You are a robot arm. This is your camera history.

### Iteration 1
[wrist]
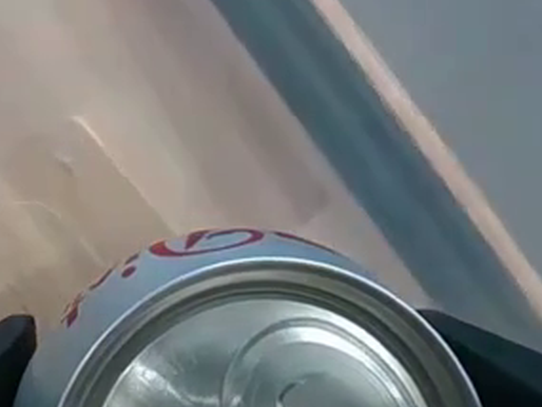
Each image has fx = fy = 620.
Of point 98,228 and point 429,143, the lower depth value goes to point 98,228.
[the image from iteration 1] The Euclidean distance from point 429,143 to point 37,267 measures 152 millimetres.

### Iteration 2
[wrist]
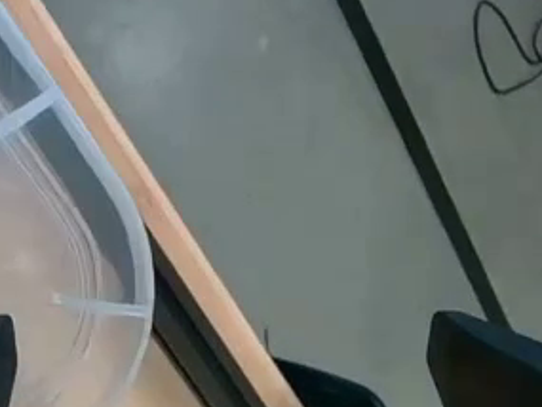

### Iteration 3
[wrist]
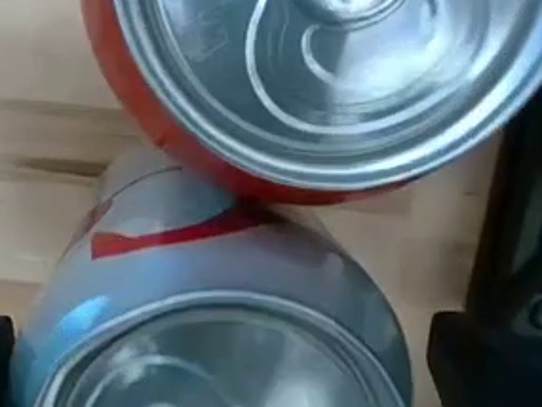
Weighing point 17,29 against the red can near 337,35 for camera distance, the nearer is the red can near 337,35.

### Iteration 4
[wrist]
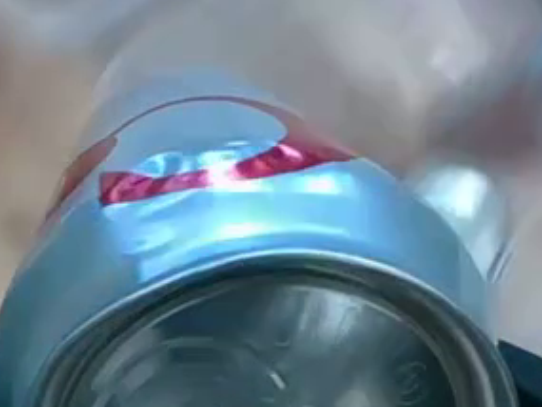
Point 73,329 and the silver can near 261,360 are 22 millimetres apart.
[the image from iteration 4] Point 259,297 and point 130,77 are 318 millimetres apart.

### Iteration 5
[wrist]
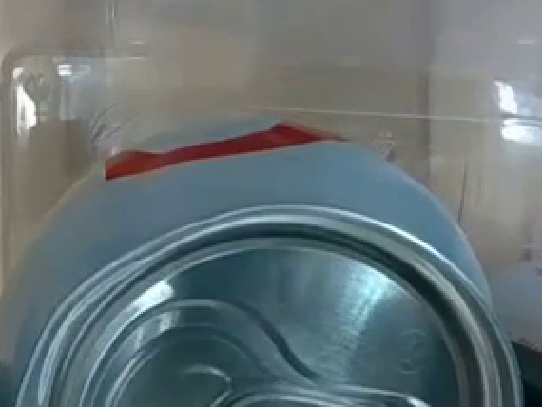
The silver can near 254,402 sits 76 millimetres from the camera.
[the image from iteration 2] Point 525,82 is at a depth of 2032 millimetres.
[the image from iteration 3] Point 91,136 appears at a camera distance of 189 millimetres.
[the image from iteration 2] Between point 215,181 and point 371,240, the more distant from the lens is point 371,240.
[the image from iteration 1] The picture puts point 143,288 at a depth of 79 millimetres.
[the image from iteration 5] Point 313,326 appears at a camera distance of 77 millimetres.
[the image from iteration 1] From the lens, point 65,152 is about 200 millimetres away.
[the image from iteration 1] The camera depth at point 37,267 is 189 millimetres.
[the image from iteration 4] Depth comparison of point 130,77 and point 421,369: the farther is point 130,77.
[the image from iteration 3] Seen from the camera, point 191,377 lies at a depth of 81 millimetres.
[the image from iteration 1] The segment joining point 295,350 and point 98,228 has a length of 130 millimetres.
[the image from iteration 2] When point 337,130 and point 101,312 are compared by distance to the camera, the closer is point 101,312.
